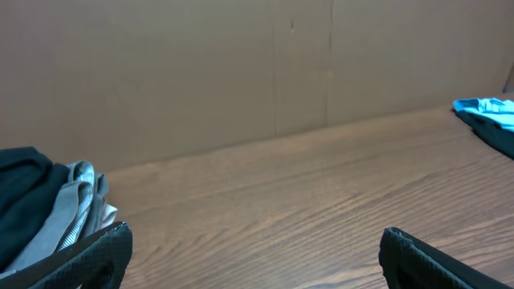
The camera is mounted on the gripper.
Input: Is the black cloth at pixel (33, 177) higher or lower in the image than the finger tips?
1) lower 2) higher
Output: 2
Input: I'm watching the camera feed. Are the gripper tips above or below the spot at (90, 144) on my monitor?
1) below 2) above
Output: 1
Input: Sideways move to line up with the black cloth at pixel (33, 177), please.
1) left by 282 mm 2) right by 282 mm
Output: 1
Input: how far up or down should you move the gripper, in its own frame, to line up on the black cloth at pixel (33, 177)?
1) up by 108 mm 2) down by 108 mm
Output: 2
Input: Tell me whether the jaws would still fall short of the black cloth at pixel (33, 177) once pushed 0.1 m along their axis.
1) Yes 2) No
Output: 1
